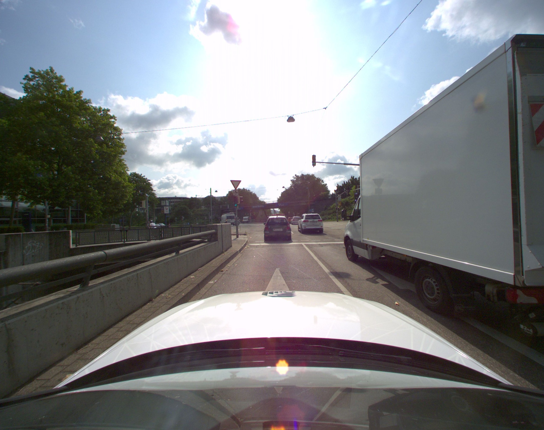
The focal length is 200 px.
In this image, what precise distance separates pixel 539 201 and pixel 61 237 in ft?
48.3

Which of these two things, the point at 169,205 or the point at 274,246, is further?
the point at 169,205

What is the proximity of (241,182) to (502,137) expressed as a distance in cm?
1537

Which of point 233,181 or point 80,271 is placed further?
point 233,181

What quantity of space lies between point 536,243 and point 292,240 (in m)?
9.98

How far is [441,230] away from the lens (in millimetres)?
2734

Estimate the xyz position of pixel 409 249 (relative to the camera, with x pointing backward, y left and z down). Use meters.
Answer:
(-3.39, -2.23, 0.58)

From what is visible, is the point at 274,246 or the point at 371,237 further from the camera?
the point at 274,246

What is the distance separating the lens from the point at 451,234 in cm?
257

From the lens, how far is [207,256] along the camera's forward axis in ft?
20.3

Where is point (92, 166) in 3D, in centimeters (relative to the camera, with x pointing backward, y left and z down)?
(-2258, 2031, -522)

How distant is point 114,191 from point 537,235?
30490mm

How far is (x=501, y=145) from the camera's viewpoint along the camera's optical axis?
7.41ft

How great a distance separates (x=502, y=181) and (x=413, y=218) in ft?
3.71

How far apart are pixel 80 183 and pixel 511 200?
91.5 feet

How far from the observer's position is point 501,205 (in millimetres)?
2313

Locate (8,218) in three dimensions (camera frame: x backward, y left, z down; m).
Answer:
(-33.84, 44.38, 0.71)

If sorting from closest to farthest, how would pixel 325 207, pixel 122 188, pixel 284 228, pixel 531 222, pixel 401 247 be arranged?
pixel 531 222 → pixel 401 247 → pixel 284 228 → pixel 122 188 → pixel 325 207

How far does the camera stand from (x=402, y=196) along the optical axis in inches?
141

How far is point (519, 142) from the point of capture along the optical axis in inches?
91.2

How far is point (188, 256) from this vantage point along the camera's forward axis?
16.1 feet

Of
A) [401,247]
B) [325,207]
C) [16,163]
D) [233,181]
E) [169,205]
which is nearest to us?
[401,247]

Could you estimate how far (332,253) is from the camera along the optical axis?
25.9 feet
